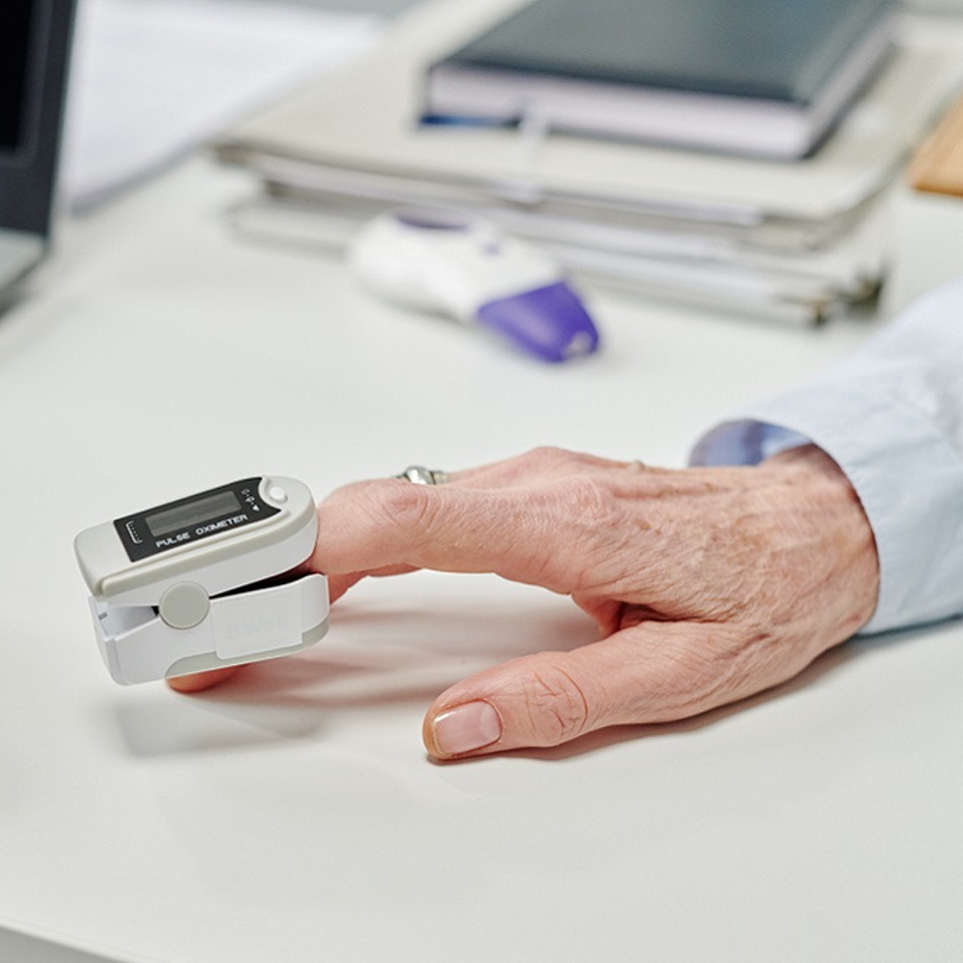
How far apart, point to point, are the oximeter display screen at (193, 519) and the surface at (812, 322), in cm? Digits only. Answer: 28.9
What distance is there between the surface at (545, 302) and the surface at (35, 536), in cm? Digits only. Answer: 19.0
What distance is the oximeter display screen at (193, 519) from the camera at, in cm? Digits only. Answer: 51.6
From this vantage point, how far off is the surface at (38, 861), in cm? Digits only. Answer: 48.0
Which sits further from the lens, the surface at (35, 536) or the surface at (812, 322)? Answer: surface at (812, 322)
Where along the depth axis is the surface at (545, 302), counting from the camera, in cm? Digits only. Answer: 70.1
